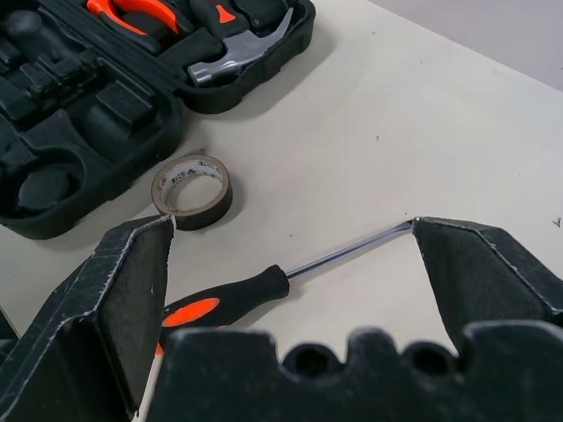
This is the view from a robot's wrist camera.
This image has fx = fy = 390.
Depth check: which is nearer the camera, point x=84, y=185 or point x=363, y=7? point x=84, y=185
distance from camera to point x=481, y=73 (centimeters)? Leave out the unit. 29.7
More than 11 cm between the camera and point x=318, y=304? Yes.
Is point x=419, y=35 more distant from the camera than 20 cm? Yes.
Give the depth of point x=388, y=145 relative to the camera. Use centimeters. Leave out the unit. 26.6
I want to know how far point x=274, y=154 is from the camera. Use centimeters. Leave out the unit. 26.7
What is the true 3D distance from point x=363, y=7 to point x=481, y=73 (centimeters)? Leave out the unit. 12.0
